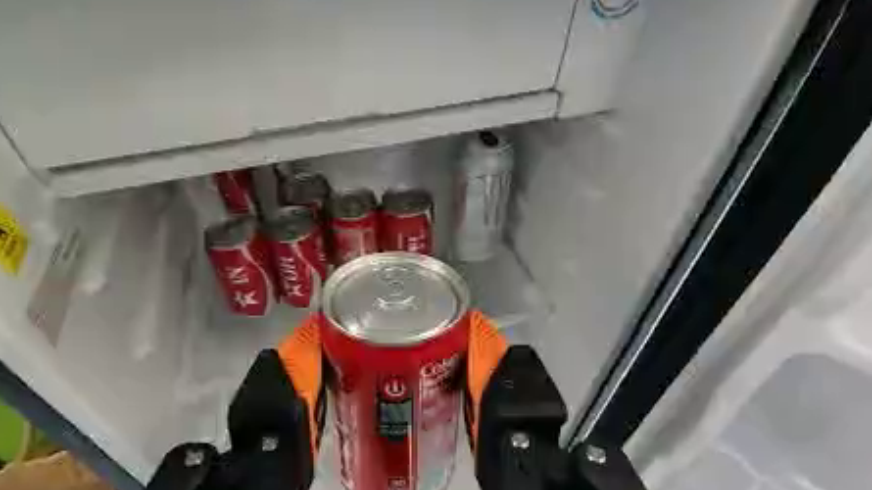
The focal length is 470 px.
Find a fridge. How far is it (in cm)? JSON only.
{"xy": [722, 28], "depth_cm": 24.0}
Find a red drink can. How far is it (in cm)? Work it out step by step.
Pixel: (408, 204)
Endpoints: (381, 221), (432, 221)
Span in the image = 432 - 381 = 51 px
Real span ≈ 5.2 cm
Distance = focal length × real span / span in the image = 470 × 5.2 / 51 = 47.9 cm
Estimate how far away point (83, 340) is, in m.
0.303
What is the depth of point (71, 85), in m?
0.227
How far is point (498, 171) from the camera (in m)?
0.479
